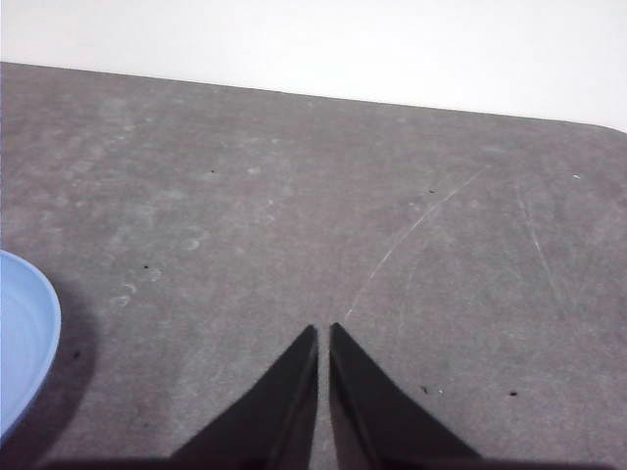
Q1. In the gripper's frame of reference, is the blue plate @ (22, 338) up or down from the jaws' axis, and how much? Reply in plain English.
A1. You'd move 7.5 cm down.

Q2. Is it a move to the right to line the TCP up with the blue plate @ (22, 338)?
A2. No.

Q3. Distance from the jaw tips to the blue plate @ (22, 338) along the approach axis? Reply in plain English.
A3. The blue plate @ (22, 338): 11.0 cm.

